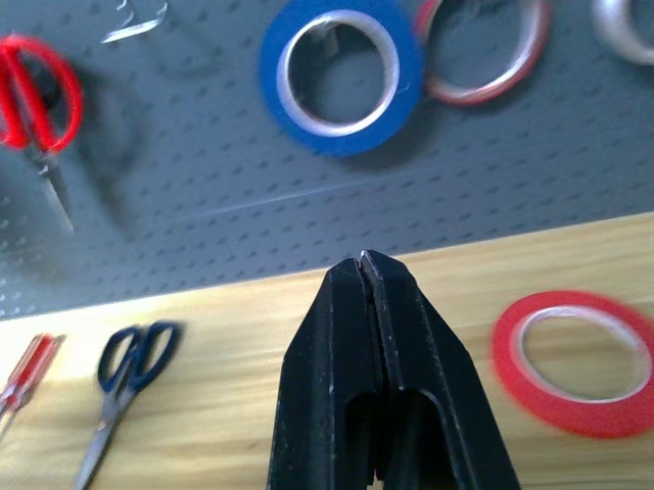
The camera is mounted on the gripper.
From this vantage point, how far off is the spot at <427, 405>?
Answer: Approximately 60 millimeters.
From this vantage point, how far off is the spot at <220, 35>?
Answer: Approximately 299 millimeters.
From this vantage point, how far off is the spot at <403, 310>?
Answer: Approximately 73 millimeters.
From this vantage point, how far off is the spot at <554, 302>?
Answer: Approximately 327 millimeters.
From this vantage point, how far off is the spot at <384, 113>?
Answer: Approximately 312 millimeters.
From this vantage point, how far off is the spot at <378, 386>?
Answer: Approximately 62 millimeters.
